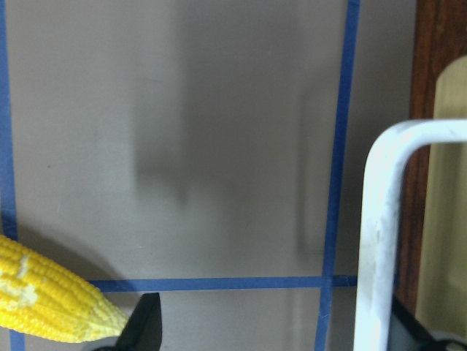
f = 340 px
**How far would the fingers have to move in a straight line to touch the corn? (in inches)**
Approximately 5.6 inches.

